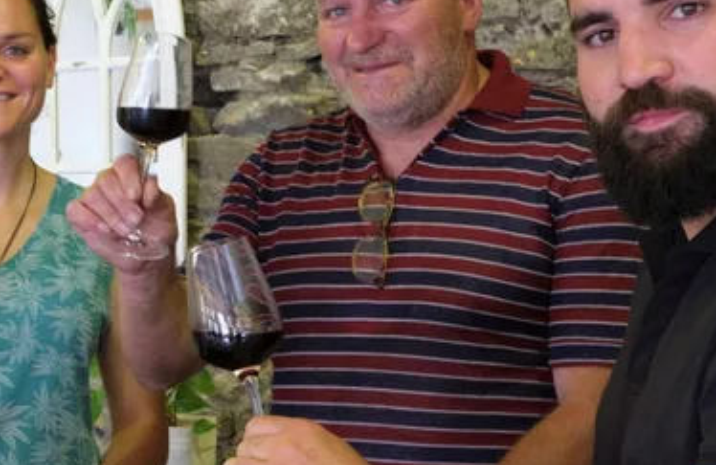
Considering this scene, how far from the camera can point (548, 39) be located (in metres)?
3.30

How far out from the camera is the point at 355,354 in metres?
2.22

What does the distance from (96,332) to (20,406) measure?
0.18 meters

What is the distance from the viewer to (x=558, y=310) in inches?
84.9

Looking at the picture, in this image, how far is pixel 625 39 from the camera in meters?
1.59

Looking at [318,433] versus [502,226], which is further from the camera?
[502,226]

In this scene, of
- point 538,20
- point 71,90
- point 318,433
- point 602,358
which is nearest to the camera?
point 318,433

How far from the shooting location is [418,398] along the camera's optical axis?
2.16 metres

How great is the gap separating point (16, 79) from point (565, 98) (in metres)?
0.89

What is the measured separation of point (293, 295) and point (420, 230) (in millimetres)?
234

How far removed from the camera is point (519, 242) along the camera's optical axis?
7.15 ft

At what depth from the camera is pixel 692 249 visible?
5.09 ft

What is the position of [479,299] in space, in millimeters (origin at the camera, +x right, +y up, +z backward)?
(179, -100, -2167)

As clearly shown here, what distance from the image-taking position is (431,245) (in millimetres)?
2206

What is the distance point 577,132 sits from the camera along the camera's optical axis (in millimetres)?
2222

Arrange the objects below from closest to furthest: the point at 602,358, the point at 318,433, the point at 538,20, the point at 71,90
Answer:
the point at 318,433, the point at 602,358, the point at 538,20, the point at 71,90

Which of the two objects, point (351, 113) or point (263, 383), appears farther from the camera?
point (263, 383)

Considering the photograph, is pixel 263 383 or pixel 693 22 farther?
pixel 263 383

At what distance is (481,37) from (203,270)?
1.88 meters

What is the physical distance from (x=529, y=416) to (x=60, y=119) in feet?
7.64

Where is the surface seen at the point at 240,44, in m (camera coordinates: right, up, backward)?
(-0.31, 0.49, -3.78)

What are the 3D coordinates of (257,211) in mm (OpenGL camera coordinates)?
(-167, 35, -2401)

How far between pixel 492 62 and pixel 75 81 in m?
1.99
